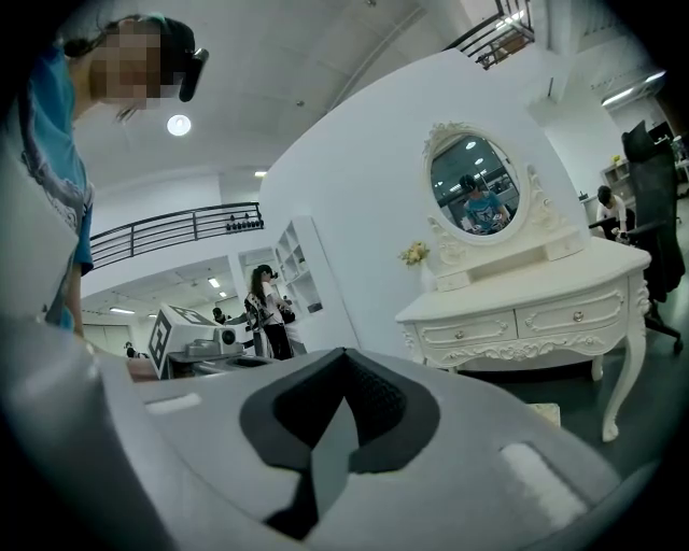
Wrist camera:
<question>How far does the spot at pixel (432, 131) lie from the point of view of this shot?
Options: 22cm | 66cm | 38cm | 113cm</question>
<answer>66cm</answer>
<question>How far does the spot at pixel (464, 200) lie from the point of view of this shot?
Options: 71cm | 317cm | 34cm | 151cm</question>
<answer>71cm</answer>
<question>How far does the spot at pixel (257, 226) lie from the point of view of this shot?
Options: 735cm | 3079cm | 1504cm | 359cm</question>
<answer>359cm</answer>
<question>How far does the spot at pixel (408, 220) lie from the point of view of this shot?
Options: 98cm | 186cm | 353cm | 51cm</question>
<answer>98cm</answer>
